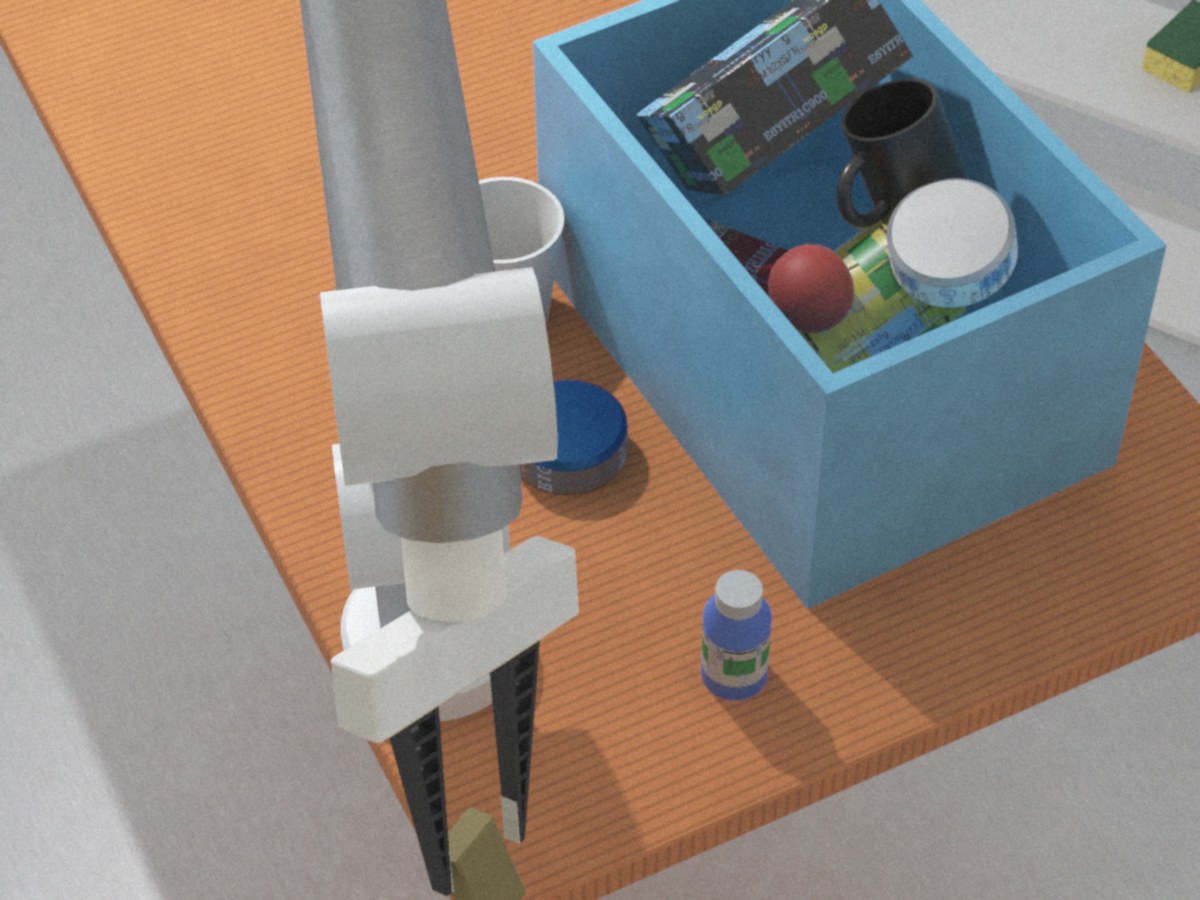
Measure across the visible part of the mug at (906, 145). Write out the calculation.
True size ~ 7.9 cm
Edges: (842, 170), (950, 129)
Size in the image = sqrt((950 - 842)**2 + (170 - 129)**2) = 116 px
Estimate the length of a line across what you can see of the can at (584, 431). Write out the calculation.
True size ~ 8.4 cm
Edges: (560, 493), (602, 388)
Size in the image = sqrt((602 - 560)**2 + (493 - 388)**2) = 113 px
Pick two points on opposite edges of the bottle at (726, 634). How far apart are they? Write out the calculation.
True size ~ 4.4 cm
Edges: (702, 633), (770, 637)
Size in the image = sqrt((770 - 702)**2 + (637 - 633)**2) = 68 px
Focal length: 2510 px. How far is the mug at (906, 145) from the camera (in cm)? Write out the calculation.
Distance = focal length * true size / size in the image = 2510 * 7.9 / 116 = 170.9 cm
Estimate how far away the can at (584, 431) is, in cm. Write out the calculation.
Distance = focal length * true size / size in the image = 2510 * 8.4 / 113 = 186.6 cm
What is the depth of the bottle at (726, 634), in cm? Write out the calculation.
Distance = focal length * true size / size in the image = 2510 * 4.4 / 68 = 162.4 cm
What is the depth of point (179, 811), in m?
2.52
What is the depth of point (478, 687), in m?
1.63
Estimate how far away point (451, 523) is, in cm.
118.2
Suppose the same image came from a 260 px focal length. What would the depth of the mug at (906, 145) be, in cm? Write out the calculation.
Distance = focal length * true size / size in the image = 260 * 7.9 / 116 = 17.7 cm
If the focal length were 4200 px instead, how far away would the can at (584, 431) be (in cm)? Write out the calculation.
Distance = focal length * true size / size in the image = 4200 * 8.4 / 113 = 312.2 cm
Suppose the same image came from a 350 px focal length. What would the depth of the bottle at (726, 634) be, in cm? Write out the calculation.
Distance = focal length * true size / size in the image = 350 * 4.4 / 68 = 22.6 cm
